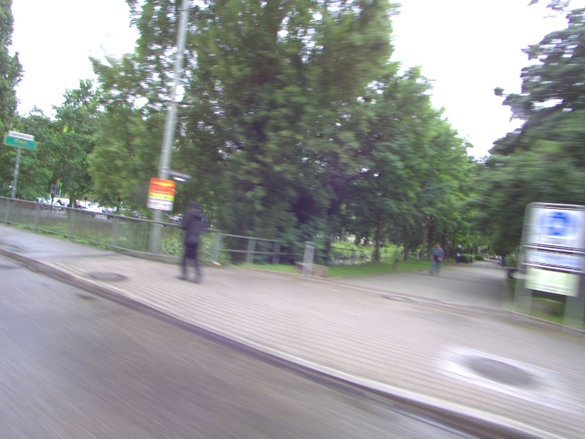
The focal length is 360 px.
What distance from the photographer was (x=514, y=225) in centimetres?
1199

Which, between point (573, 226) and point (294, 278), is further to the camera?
point (294, 278)

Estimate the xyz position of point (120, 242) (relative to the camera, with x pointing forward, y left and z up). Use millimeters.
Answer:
(10179, 4874, -639)

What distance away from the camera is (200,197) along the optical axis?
643 inches

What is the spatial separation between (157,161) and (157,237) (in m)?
3.03

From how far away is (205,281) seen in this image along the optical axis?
7.80m

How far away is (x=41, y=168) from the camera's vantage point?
128ft

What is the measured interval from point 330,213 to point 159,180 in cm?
1154

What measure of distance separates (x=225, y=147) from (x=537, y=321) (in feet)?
33.6

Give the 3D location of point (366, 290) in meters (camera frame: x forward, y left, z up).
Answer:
(9.71, -1.98, -1.85)

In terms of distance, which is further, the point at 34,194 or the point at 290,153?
the point at 34,194

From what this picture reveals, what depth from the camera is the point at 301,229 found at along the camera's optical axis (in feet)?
55.6

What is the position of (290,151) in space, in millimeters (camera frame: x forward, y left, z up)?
(12110, 73, 2177)

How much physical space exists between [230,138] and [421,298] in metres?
8.02

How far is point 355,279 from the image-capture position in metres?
13.0

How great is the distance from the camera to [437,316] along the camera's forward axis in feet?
23.7

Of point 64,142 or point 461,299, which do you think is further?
point 64,142

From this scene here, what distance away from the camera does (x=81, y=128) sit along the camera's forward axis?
39.1 m

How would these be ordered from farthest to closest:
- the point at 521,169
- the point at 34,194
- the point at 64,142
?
the point at 64,142, the point at 34,194, the point at 521,169

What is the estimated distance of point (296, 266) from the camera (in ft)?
46.3

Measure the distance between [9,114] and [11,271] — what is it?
34.6 m

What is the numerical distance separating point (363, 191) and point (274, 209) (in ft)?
33.8

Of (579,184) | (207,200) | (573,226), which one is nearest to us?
(573,226)
